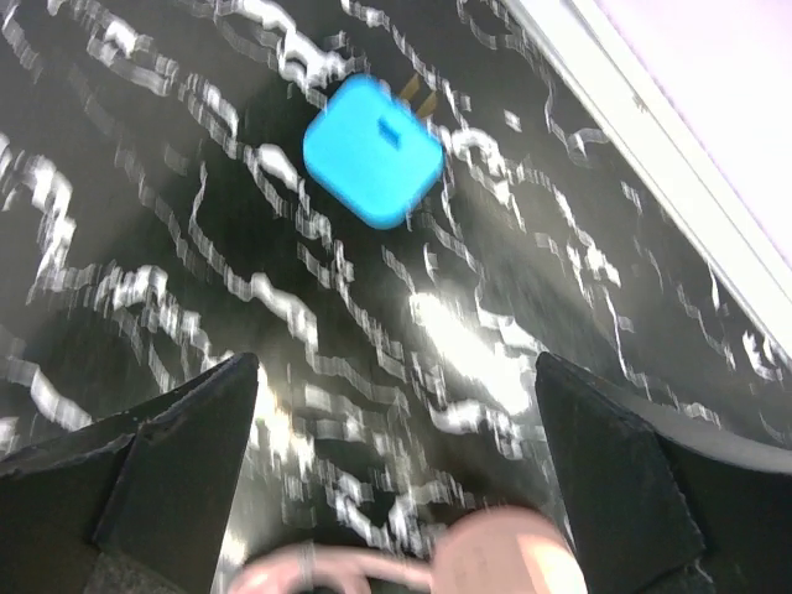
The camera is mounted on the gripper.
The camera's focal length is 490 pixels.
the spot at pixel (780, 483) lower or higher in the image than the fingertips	Lower
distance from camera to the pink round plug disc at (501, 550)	29.9 centimeters
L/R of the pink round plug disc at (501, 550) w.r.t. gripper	Right
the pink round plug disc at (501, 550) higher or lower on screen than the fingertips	Lower
